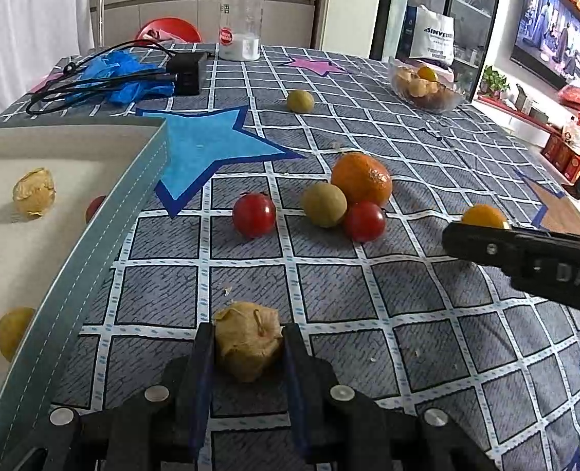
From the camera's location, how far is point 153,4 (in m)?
1.103

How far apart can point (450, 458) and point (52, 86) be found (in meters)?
0.531

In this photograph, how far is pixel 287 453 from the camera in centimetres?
9.4

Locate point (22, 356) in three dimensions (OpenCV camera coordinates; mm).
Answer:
(-84, 38, 68)

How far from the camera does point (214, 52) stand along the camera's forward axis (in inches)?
19.05

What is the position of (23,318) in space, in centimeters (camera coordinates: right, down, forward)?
(-10.2, 3.1, 8.7)

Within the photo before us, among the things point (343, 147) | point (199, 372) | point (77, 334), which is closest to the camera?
point (199, 372)

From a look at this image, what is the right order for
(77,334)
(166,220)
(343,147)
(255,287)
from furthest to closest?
(343,147), (166,220), (255,287), (77,334)

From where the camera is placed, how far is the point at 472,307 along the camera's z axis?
15.9 cm

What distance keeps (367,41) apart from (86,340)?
1.691 meters

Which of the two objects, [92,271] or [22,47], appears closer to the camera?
[92,271]

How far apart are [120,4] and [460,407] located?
173.6cm

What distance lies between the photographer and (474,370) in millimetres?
128

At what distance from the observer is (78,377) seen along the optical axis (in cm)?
9.7

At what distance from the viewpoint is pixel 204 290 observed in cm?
14.0

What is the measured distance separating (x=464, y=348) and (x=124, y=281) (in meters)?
0.174

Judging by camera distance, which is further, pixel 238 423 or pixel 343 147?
pixel 343 147

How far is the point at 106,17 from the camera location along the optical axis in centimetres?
105.4

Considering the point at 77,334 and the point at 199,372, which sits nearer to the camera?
the point at 199,372

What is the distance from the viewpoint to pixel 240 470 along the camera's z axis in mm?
87

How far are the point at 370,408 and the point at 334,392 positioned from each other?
0.037 feet

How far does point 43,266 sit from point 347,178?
6.97 inches

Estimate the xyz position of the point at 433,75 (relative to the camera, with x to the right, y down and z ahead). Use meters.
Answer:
(0.233, -0.250, 0.415)
